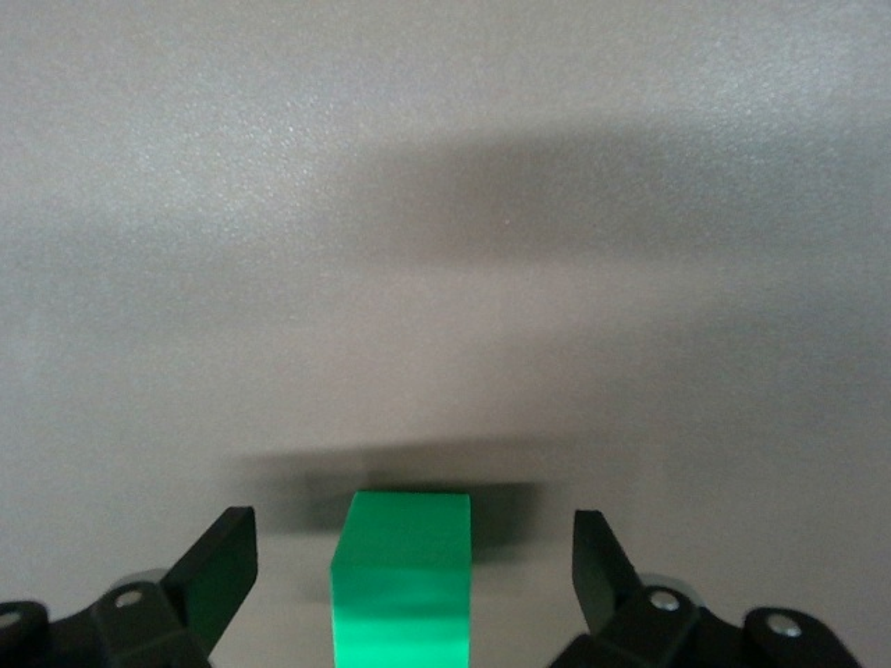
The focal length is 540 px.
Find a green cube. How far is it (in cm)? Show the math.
Position in the image: (400, 567)
Endpoints: (332, 579), (469, 579)
Span in the image = 469 - 332 = 137 px
Real span: about 3.3 cm
Depth = focal length * real span / span in the image = 540 * 3.3 / 137 = 13.0 cm
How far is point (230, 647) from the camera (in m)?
0.179
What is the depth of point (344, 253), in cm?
14.5
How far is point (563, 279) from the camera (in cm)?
14.4
